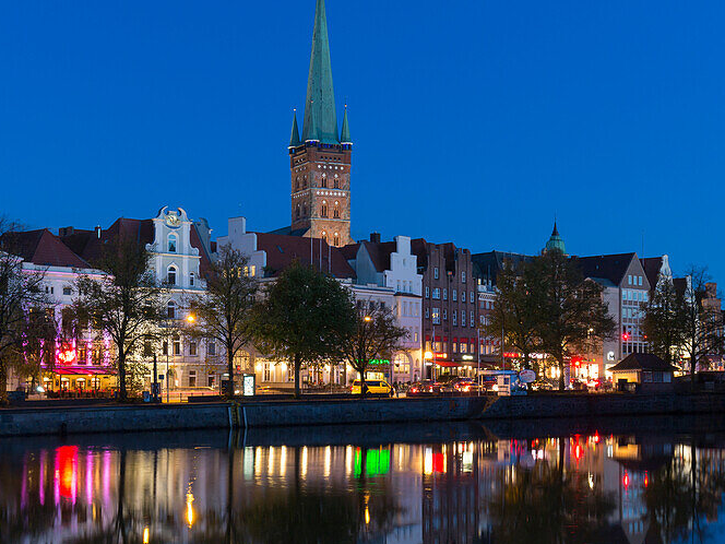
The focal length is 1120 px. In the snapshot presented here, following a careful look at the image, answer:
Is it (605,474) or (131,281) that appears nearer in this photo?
(605,474)

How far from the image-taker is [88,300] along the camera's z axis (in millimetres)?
77220

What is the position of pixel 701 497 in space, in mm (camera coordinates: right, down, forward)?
(12204, 8141, 41000)

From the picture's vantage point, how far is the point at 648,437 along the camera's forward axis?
76132 mm

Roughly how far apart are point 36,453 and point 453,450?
72.1 feet

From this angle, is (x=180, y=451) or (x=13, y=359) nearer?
(x=180, y=451)

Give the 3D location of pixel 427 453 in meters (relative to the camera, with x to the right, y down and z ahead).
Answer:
(3.31, 9.32, 57.54)

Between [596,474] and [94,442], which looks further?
[94,442]

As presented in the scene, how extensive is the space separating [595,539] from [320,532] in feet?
24.6

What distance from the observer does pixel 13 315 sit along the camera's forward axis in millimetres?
72621

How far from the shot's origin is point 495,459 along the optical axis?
184ft

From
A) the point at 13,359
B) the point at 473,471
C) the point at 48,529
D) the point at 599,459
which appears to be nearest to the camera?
the point at 48,529

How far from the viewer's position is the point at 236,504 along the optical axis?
35449 millimetres

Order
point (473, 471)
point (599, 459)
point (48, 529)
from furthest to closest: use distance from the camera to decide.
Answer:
point (599, 459), point (473, 471), point (48, 529)

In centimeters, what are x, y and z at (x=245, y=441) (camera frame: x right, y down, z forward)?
(-669, 968, 6353)

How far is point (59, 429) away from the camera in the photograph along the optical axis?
62.9m

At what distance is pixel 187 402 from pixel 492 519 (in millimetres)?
42776

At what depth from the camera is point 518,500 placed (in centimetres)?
3855

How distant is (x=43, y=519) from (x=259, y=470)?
52.3 feet

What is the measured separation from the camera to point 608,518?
115 feet

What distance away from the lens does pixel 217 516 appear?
32810 millimetres

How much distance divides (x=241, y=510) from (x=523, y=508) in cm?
931

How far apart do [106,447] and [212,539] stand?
29.7 m
